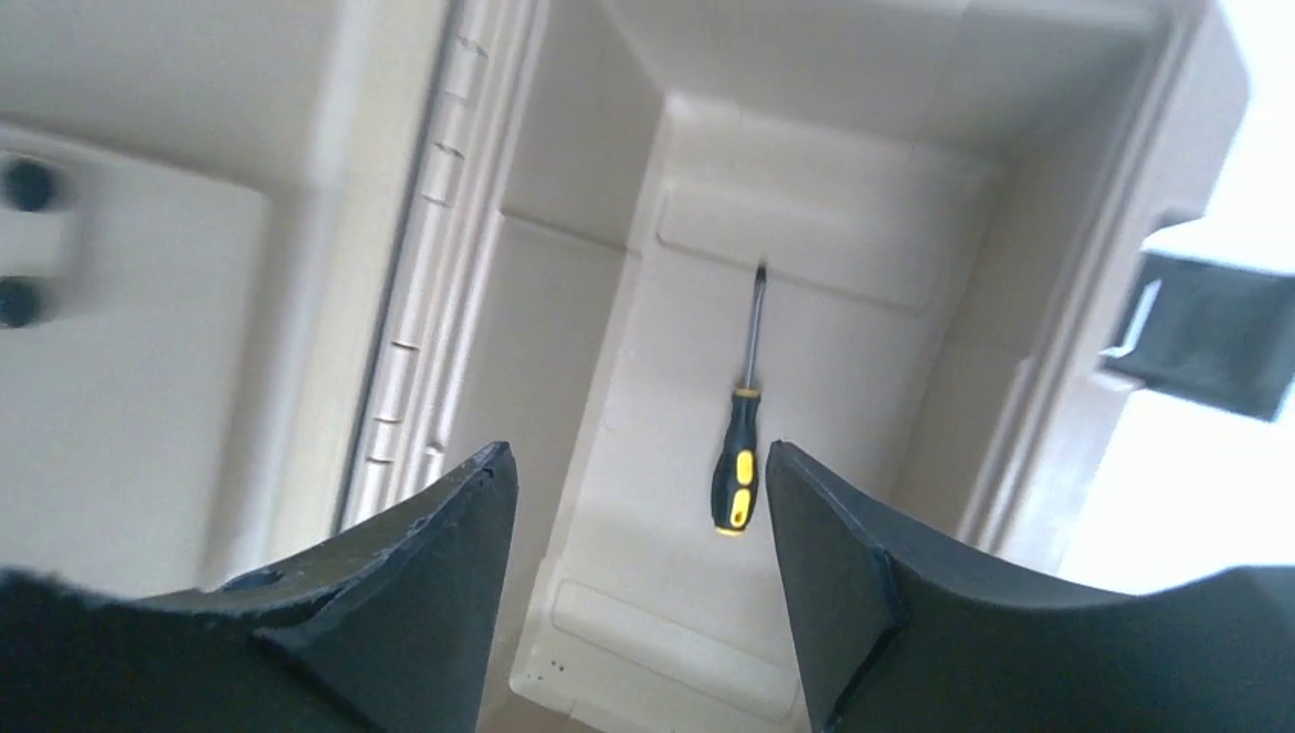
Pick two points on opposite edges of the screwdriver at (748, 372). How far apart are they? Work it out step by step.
True size ≈ 16.0 cm
Edges: (729, 531), (762, 263)
Size in pixels = √((762 - 729)² + (531 - 263)²) = 270 px
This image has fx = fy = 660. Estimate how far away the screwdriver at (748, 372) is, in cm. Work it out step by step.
Distance from the camera = focal length × true size / size in pixels = 660 × 16.0 / 270 = 39.1 cm
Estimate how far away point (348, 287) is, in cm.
24.5
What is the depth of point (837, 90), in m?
0.307
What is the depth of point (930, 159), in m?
0.355
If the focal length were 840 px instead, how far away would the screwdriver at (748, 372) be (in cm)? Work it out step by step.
Distance from the camera = focal length × true size / size in pixels = 840 × 16.0 / 270 = 49.8 cm
